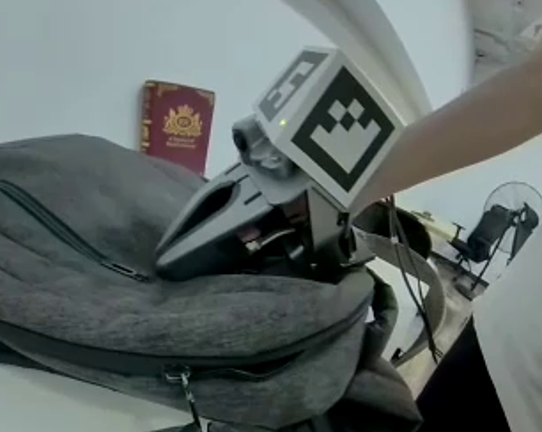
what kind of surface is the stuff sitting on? It's all on a plain white tabletop.
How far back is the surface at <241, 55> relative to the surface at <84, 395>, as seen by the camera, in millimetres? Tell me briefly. The surface at <241, 55> is 613 millimetres farther back.
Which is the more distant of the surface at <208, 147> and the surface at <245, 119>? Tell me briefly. The surface at <208, 147> is the more distant one.
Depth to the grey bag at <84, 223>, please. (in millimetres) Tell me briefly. I'd say 188 millimetres.
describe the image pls A handheld gripper with a black-and-white marker cube on it is at a dark grey zippered bag on a white surface, with a dark red booklet with a gold crest behind the bag, someone's bare arm at the right, and a fan in the background.
